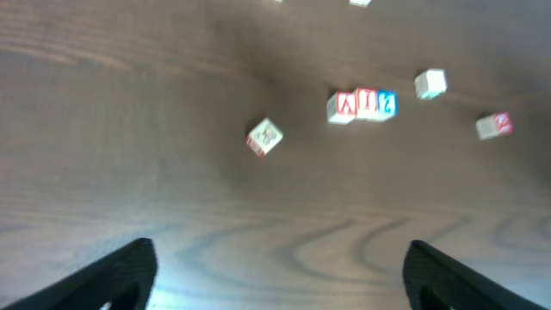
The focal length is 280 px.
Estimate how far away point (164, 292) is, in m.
0.29
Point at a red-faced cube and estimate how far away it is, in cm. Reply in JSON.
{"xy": [341, 103], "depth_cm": 35.8}
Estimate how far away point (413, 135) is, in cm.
41.5
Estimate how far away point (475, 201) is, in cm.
42.2
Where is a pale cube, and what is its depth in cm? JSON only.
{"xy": [494, 125], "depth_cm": 42.3}
